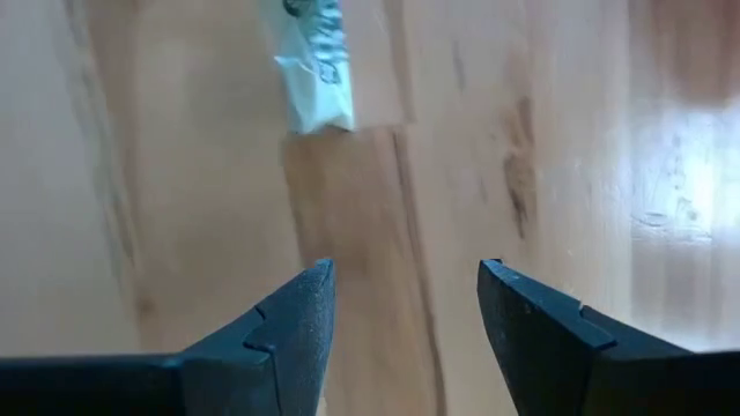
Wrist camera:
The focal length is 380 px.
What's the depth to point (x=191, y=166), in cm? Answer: I'd estimate 10.7 cm.
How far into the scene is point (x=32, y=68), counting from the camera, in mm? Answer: It's 94 mm away.
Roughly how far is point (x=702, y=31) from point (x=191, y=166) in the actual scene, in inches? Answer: I'd say 7.7 in.
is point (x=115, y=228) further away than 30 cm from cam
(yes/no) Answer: No.
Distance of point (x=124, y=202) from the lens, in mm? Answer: Roughly 104 mm.
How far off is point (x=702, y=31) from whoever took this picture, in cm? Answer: Roughly 14.8 cm.
